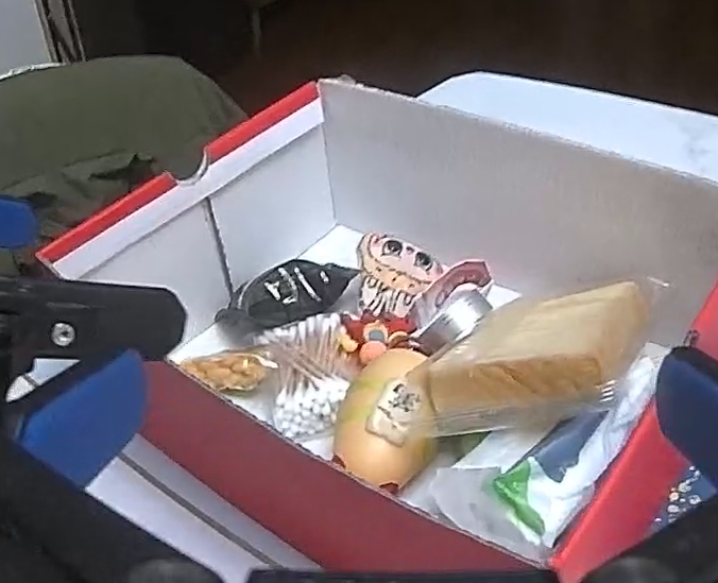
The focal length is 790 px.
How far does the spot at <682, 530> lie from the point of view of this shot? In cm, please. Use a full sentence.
The spot at <682, 530> lies at roughly 6.6 centimeters from the camera.
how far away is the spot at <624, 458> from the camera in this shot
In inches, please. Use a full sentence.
Along the camera's viewing axis, the spot at <624, 458> is 9.3 inches out.
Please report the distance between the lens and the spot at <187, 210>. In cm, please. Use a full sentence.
The camera sees the spot at <187, 210> at a depth of 42.9 centimeters.
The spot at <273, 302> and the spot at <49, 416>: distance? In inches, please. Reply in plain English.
Straight-line distance, the spot at <273, 302> to the spot at <49, 416>: 12.6 inches.
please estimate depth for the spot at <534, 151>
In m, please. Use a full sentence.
The z-distance from the camera to the spot at <534, 151> is 0.399 meters.
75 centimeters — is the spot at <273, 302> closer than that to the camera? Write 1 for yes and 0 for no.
1
